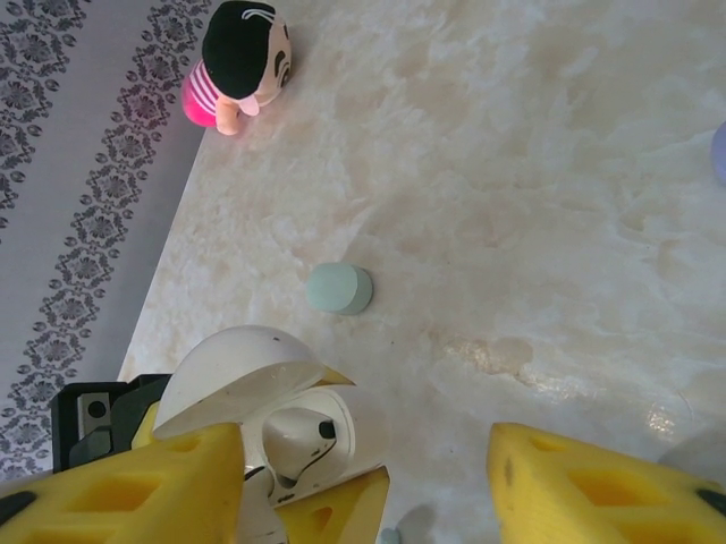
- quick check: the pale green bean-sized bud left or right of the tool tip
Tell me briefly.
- Easy: left.
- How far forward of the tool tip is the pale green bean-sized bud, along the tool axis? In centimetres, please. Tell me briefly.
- Approximately 24.9 centimetres.
